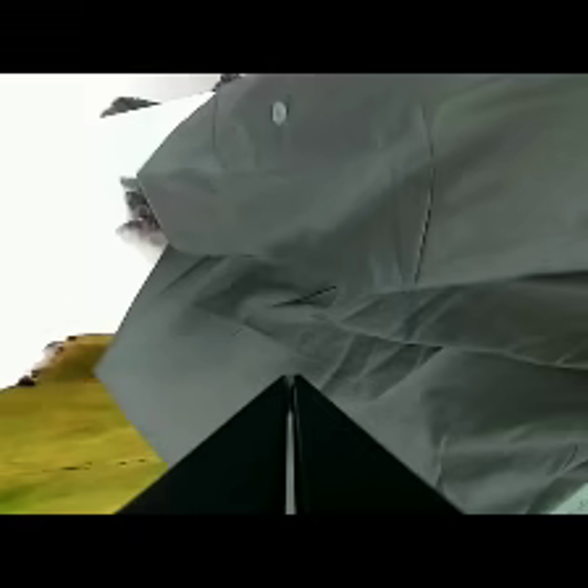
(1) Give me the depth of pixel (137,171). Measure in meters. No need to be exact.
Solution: Maybe 0.50 meters.
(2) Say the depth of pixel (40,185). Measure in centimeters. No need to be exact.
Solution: It's 48 centimeters away.
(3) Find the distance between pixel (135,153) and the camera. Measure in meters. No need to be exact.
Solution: Its depth is about 0.51 meters.
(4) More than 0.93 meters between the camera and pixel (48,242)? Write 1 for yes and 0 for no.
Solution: 0
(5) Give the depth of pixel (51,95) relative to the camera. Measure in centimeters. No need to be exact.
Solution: The camera is 49 centimeters from pixel (51,95).
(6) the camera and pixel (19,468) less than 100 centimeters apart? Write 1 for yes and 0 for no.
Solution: 1
